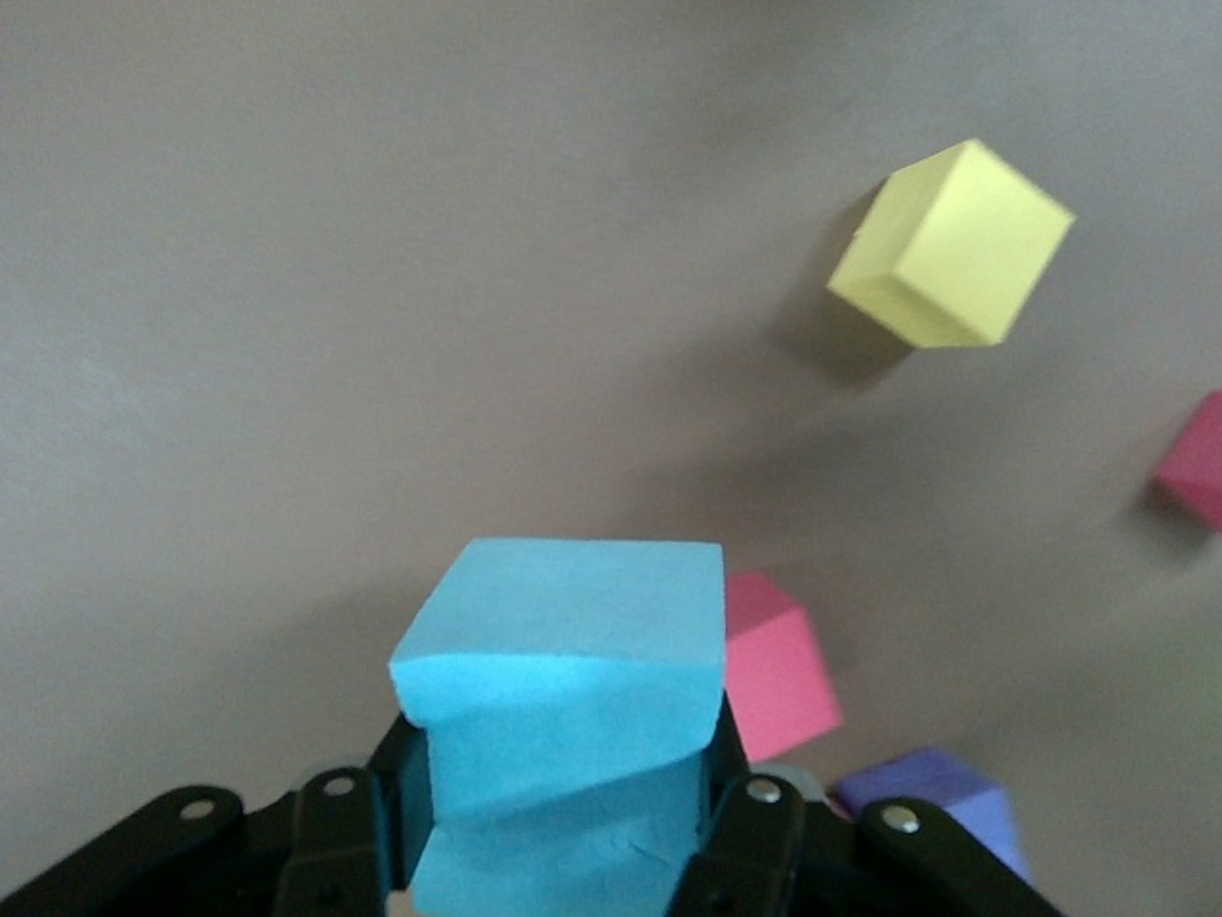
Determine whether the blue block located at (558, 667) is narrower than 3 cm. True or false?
false
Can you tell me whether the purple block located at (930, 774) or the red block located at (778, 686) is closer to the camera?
the red block
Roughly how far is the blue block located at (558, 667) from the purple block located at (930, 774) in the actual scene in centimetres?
32.1 cm
